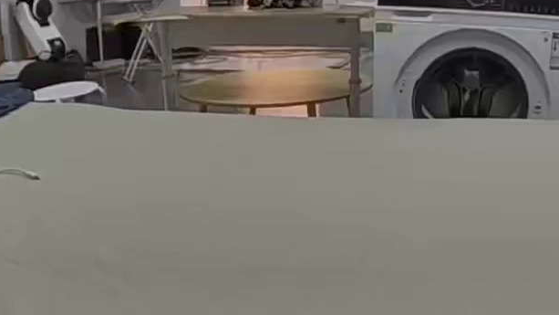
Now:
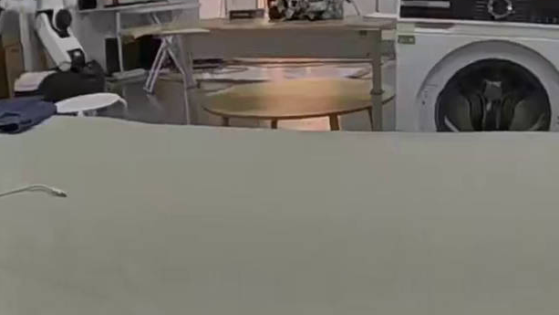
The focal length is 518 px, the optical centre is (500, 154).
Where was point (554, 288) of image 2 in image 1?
[526, 272]
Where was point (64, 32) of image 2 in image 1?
[44, 21]
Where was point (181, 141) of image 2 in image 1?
[157, 128]
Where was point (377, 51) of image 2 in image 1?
[355, 40]
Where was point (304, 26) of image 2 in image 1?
[282, 14]
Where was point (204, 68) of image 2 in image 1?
[184, 58]
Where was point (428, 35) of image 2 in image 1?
[406, 23]
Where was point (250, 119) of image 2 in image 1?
[228, 106]
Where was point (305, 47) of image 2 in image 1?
[284, 35]
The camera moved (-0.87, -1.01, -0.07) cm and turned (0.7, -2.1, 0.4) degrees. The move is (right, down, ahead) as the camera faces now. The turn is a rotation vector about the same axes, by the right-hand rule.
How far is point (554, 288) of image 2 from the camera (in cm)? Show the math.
Same point in image 1: (526, 272)
Lens distortion: small
With the camera's turn undone = (526, 272) rotated by (-0.7, 2.1, -0.4) degrees = (546, 279)
Disparity in y = 279 − 288 = -9 px, too small to triangulate
Estimated depth ≈ 48.6 cm
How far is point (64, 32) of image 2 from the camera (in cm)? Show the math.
Same point in image 1: (44, 21)
Lens distortion: too large to triangulate
Estimated depth ≈ 286.0 cm
